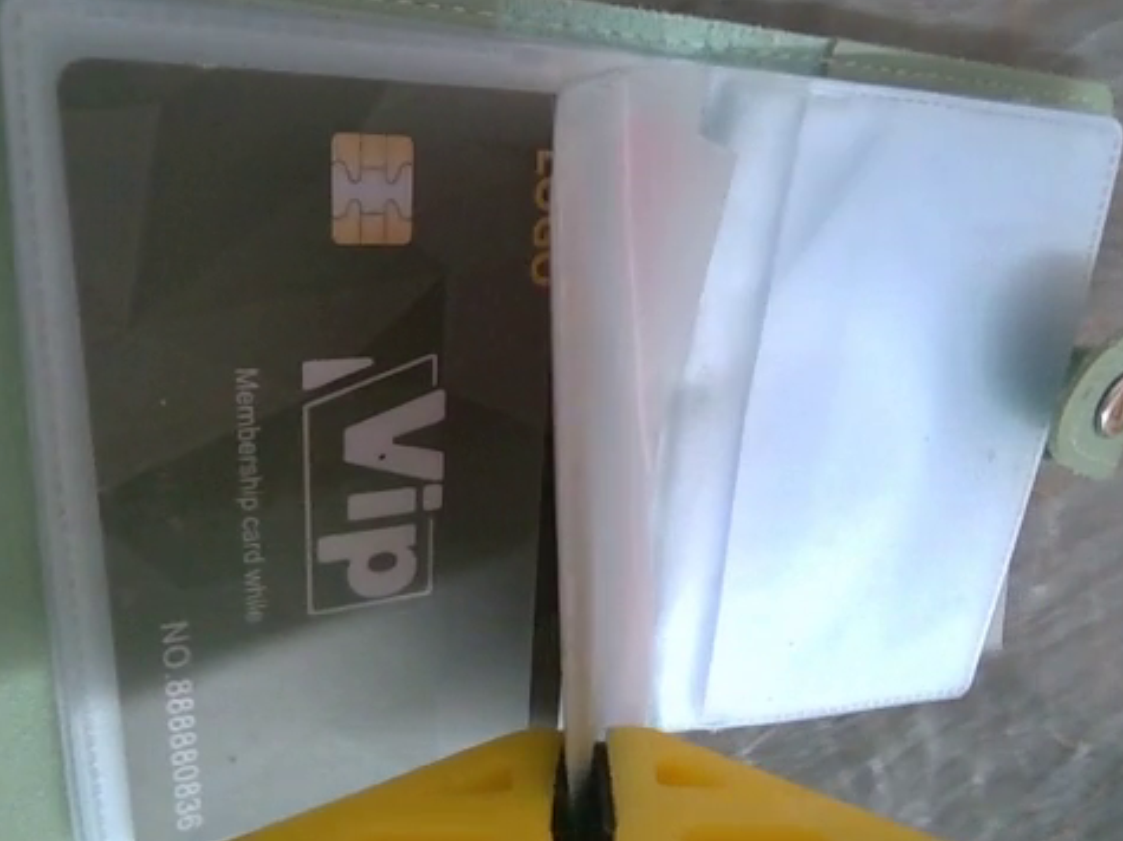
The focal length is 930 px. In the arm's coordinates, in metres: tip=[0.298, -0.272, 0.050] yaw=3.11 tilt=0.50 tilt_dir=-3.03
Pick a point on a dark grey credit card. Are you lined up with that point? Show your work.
Dark grey credit card: pixel (310, 249)
Spot straight below the gripper: (493, 655)
Offset right in the picture ≈ -0.015 m
Offset up in the picture ≈ 0.050 m
Picture right, in the arm's axes = (cos(yaw), sin(yaw)) = (cos(3.11), sin(3.11)) = (-1.000, 0.032)
Picture up, in the arm's axes = (-sin(yaw), cos(yaw)) = (-0.032, -1.000)
Move = offset right × picture right + offset up × picture up = -0.015 × (-1.000, 0.032) + 0.050 × (-0.032, -1.000) = (0.013, -0.050) m
Goal = tip + move = (0.298, -0.272) + (0.013, -0.050) = (0.311, -0.322) m
Length of the move = √(0.013² + (-0.050)²) = 0.052 m
Lined up (within 0.02 m)? 0.052 ≥ 0.02, so no
